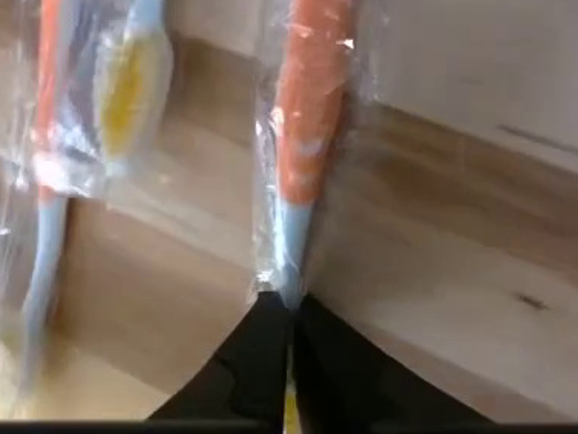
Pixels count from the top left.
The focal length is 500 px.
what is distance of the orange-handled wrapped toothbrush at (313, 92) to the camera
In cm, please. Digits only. 9.6
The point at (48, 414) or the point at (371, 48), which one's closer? point at (371, 48)
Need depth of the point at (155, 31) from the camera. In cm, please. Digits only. 10.0
